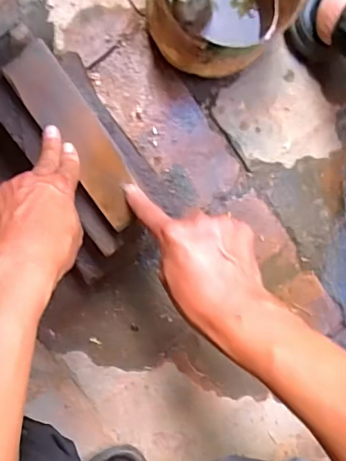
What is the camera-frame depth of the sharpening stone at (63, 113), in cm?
49.7
